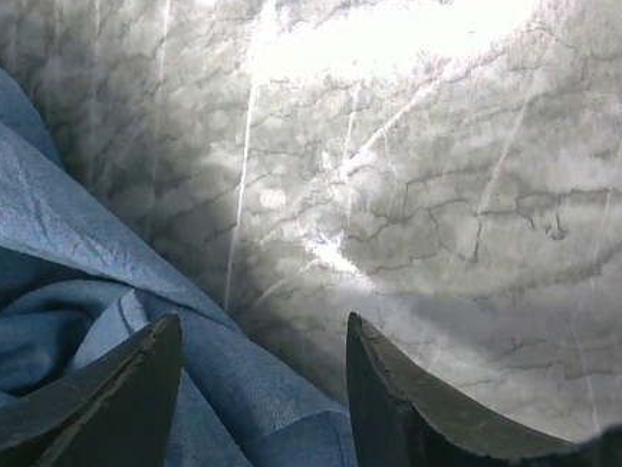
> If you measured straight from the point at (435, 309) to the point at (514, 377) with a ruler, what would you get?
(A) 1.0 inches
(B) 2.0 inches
(A)
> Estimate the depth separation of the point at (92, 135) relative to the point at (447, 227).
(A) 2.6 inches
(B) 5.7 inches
(A)
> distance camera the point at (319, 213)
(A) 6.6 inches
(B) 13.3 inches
(A)
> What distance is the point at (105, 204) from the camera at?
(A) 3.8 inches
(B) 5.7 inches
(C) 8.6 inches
(C)
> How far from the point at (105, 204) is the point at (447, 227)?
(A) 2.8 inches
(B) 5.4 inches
(B)
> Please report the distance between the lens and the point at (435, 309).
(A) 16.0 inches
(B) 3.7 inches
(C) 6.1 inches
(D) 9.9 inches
(C)
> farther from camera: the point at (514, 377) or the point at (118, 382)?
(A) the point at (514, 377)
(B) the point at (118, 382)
(A)
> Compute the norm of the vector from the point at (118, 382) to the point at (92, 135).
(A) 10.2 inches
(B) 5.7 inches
(B)
